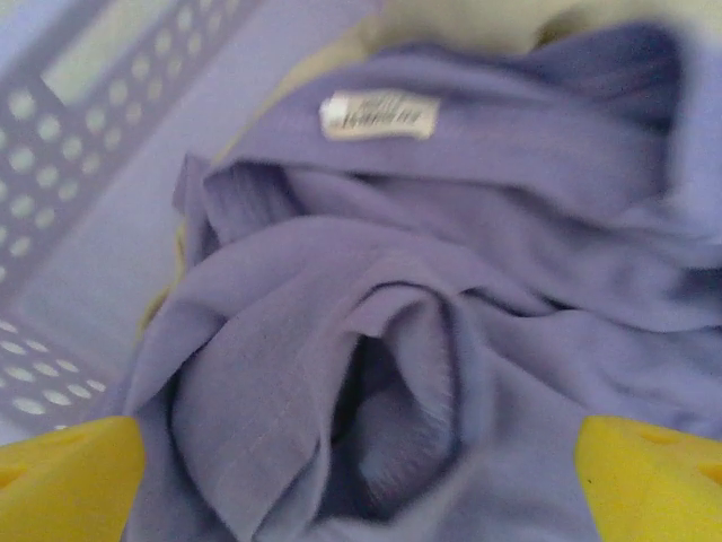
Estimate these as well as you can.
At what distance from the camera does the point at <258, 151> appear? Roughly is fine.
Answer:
It's about 17 centimeters away.
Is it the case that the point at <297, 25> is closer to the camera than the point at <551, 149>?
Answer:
nope
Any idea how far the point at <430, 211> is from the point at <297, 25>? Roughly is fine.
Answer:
I get 14 centimeters.
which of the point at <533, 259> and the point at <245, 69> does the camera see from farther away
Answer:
The point at <245, 69>, by depth.
